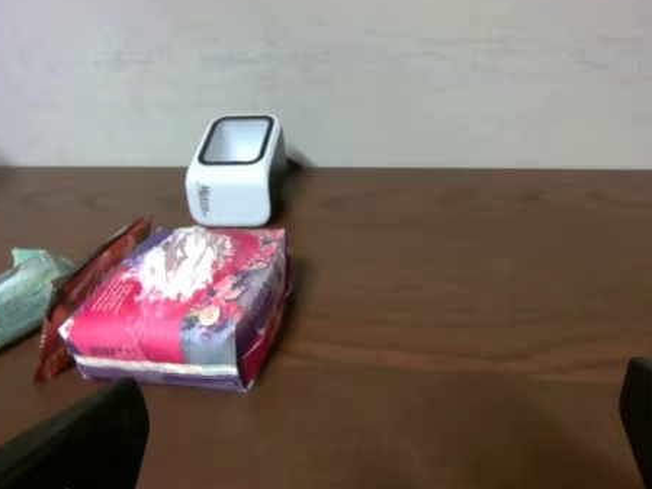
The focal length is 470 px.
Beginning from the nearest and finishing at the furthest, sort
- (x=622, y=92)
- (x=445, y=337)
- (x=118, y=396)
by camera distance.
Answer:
(x=118, y=396)
(x=445, y=337)
(x=622, y=92)

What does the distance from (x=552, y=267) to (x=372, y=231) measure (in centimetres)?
17.6

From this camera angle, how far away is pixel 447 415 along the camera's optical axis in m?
0.282

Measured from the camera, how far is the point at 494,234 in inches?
17.76

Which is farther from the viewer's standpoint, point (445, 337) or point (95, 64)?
point (95, 64)

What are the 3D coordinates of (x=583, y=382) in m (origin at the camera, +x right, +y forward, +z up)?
(0.167, 0.290, -0.089)

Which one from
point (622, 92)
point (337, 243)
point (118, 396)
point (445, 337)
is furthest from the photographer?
point (622, 92)

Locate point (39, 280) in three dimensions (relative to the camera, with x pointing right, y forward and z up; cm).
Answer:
(-21.9, 38.6, -2.8)

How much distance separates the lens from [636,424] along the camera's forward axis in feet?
0.277

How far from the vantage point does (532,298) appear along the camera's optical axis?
0.364 metres

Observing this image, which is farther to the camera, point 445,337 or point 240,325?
point 445,337

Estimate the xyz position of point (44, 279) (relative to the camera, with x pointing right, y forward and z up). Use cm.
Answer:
(-21.8, 38.8, -2.7)

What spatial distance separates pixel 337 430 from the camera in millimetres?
285

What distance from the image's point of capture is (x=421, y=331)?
34.8 centimetres

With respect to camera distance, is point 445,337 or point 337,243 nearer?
point 445,337

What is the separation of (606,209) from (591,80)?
6.09 inches

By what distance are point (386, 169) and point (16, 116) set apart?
0.519 metres

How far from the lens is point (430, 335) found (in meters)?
0.342

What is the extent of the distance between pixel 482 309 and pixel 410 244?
4.43 inches

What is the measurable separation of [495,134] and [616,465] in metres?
0.413

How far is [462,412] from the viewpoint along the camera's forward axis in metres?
0.283

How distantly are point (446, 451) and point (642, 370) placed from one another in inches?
8.01

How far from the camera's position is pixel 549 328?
13.14 inches
